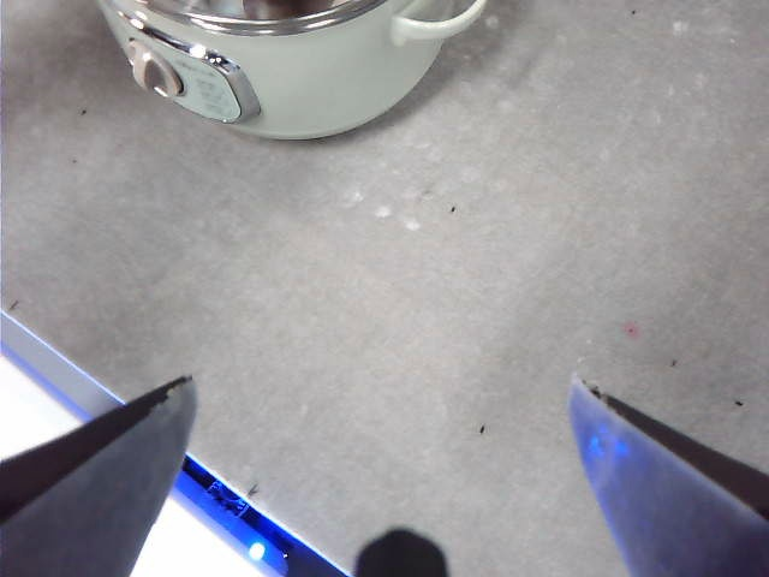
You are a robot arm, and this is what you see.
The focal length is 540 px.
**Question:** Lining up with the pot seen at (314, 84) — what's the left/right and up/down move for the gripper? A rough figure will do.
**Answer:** 5 centimetres to the left and 7 centimetres up

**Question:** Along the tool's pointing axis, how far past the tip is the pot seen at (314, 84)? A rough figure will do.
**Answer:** 26 centimetres

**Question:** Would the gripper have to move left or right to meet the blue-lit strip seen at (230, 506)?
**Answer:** Left

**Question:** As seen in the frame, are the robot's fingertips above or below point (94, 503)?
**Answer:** Above

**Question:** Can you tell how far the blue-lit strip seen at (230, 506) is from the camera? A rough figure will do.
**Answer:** 6 centimetres

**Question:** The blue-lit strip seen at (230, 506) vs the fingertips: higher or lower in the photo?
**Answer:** Lower

